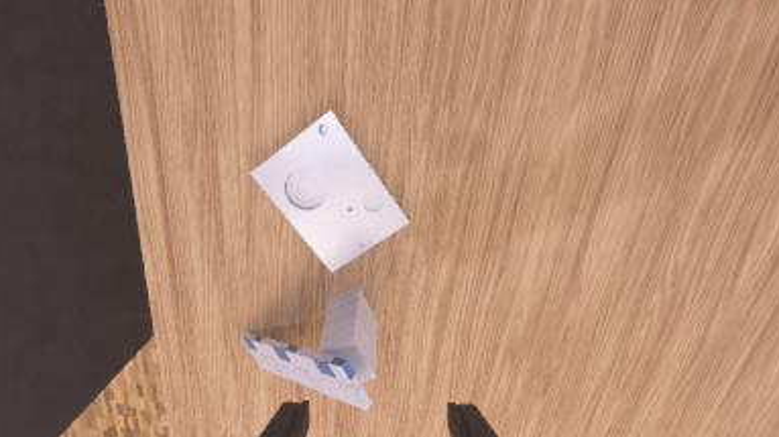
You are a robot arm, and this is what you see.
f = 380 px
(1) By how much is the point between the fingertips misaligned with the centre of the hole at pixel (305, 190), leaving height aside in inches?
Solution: 3
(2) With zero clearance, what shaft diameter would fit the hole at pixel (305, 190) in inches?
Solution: 2
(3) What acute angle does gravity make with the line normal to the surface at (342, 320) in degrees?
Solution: 90
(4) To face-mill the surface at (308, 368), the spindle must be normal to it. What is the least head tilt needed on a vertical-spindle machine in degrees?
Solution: 40
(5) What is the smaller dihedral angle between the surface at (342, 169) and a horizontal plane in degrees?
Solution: 0
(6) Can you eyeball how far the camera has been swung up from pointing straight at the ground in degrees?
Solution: 18
